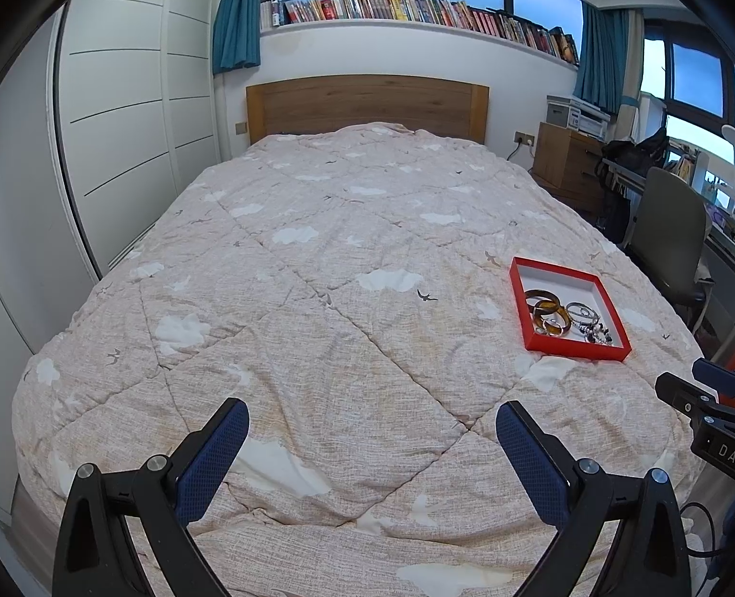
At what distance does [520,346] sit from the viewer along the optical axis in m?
0.382

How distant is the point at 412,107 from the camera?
158.6 centimetres

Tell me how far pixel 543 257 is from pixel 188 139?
1.820 metres

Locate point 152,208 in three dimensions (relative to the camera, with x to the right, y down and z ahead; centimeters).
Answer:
(-101.5, -44.6, 107.7)

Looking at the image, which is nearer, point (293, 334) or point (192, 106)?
point (293, 334)

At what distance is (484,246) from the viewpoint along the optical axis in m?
0.614

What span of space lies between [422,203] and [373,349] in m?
0.566

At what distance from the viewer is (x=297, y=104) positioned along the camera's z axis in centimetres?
156.3

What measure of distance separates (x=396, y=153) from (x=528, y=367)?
119.7cm

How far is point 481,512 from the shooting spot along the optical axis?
213mm

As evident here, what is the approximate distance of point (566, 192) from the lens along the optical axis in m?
1.544

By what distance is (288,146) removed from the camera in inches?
54.39

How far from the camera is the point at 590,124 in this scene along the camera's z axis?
1301 mm

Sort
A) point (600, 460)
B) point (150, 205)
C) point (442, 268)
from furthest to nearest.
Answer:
1. point (150, 205)
2. point (442, 268)
3. point (600, 460)

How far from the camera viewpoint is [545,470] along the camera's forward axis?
0.198ft

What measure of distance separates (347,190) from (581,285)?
2.307ft

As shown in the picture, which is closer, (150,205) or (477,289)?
(477,289)

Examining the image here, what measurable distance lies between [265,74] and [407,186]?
1.482 metres

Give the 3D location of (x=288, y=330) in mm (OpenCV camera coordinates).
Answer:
(-111, 44, 404)

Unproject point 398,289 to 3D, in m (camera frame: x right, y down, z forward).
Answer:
(0.049, -0.014, 0.473)

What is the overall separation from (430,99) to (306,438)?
6.439 feet

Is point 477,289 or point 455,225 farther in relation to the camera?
point 455,225

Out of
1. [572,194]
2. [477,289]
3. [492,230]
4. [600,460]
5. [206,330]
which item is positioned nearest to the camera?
[600,460]
